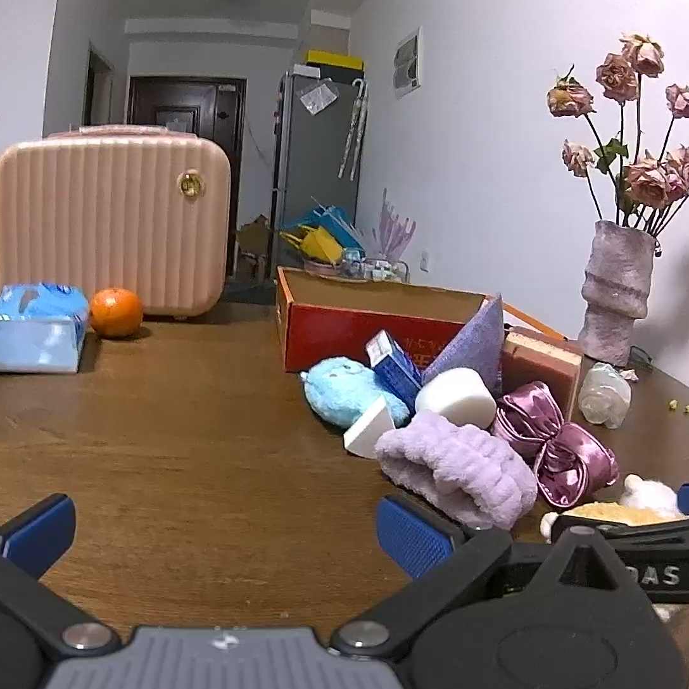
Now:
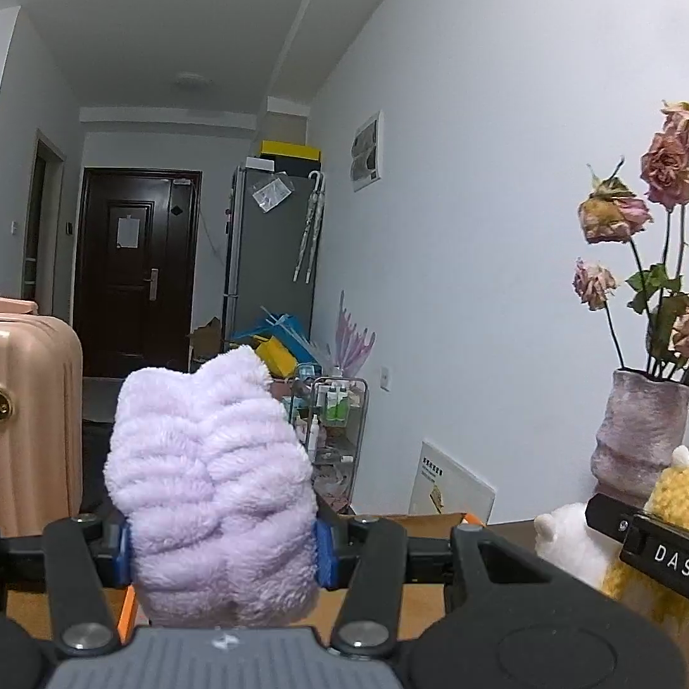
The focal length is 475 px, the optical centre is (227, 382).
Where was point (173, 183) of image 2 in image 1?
[218, 90]
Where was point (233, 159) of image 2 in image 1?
[280, 67]
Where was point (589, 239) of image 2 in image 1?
[554, 114]
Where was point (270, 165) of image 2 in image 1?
[316, 72]
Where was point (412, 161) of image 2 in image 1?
[449, 72]
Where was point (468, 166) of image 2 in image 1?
[496, 78]
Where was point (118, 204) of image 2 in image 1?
[164, 109]
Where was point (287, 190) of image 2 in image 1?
[333, 95]
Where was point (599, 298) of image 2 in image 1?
[581, 168]
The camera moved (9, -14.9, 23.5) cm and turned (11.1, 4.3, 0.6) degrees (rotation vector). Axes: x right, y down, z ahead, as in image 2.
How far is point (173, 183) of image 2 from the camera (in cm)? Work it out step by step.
In image 1: (218, 90)
Lens distortion: too large to triangulate
Depth ≈ 440.0 cm
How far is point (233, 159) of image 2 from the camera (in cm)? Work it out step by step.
In image 1: (280, 67)
Lens distortion: too large to triangulate
Depth ≈ 436.4 cm
